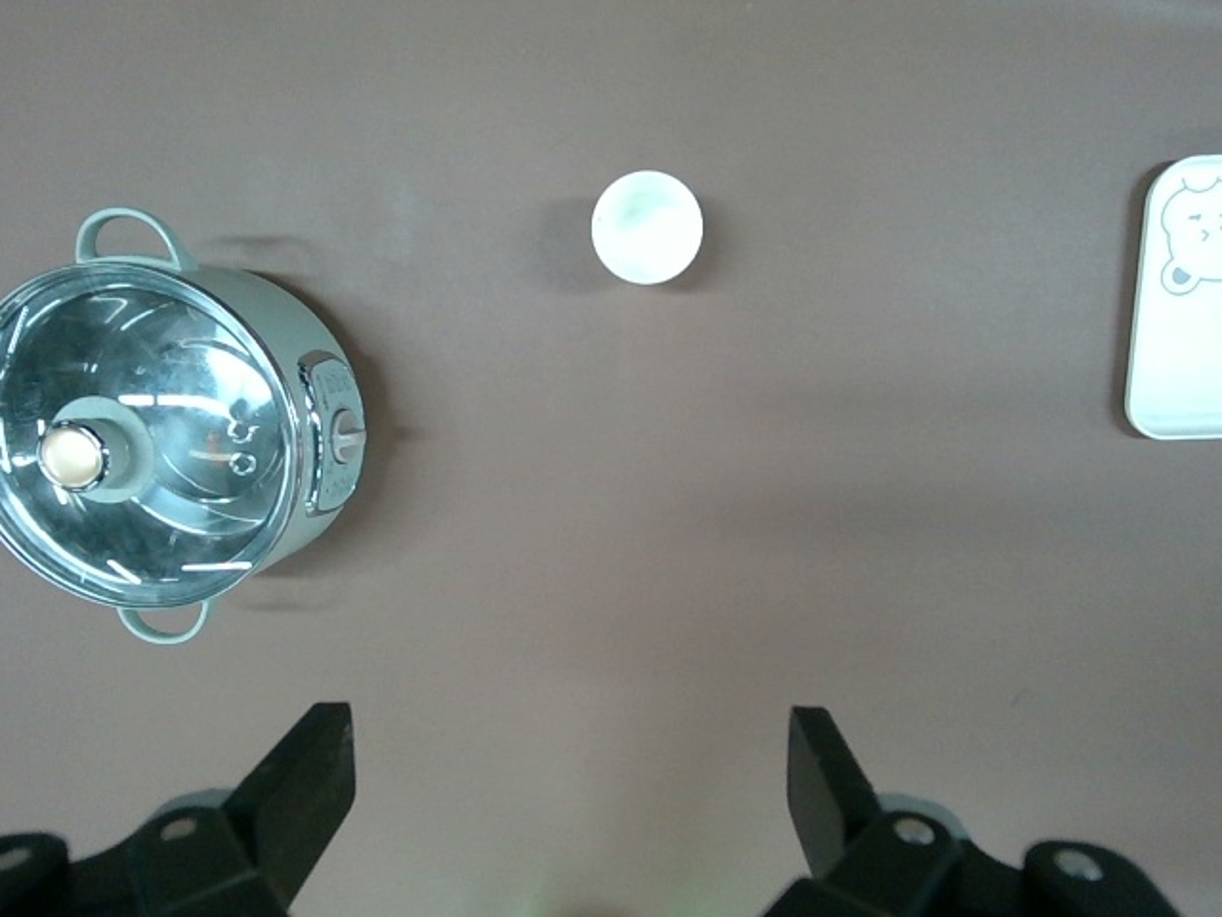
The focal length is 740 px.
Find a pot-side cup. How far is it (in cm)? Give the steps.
Position in the image: (648, 228)
Edge pixels: (647, 170), (647, 285)
Span in pixels = 285 - 170 = 115 px
Real span ≈ 7.8 cm
Depth = focal length × real span / span in pixels = 740 × 7.8 / 115 = 50.2 cm
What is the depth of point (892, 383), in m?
0.61
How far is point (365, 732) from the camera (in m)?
0.69
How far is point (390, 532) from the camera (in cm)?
65.2
